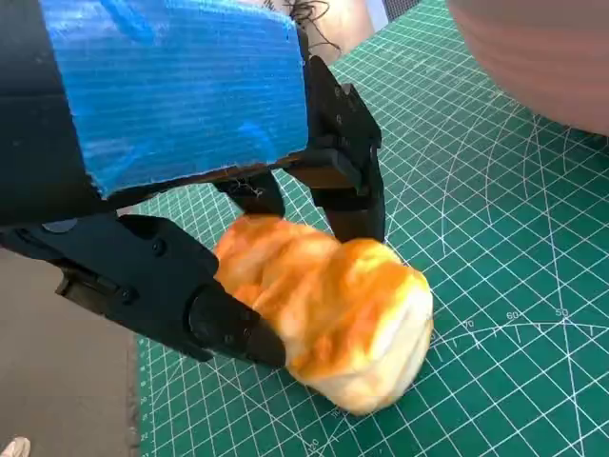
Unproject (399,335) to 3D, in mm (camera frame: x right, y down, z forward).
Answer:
(31, 33, 119)

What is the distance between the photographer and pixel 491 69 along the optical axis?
0.149m

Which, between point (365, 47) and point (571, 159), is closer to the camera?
point (571, 159)

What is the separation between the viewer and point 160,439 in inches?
6.90

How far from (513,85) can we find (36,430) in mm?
304

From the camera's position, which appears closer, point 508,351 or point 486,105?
point 508,351

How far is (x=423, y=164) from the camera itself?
0.209m

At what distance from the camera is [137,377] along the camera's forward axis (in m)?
0.207

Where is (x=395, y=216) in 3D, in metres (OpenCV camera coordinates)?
(0.048, -0.007, 0.195)

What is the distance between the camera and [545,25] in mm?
107

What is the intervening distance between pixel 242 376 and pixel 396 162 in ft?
0.475

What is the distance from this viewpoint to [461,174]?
19.2 centimetres

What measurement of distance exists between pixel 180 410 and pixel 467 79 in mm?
254

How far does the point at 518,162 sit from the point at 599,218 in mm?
46

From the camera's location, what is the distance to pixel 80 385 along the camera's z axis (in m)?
0.225

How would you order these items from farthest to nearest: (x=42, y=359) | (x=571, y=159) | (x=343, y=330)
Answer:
1. (x=42, y=359)
2. (x=571, y=159)
3. (x=343, y=330)

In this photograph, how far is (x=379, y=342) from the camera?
0.114 m

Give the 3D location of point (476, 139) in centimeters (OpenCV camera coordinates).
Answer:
(9.4, -5.0, 20.3)

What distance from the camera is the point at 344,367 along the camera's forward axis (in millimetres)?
115

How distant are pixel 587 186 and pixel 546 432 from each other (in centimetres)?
10.2

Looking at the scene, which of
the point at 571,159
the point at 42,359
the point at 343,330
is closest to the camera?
the point at 343,330

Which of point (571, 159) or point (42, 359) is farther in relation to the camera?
point (42, 359)

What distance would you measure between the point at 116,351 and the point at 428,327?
192mm
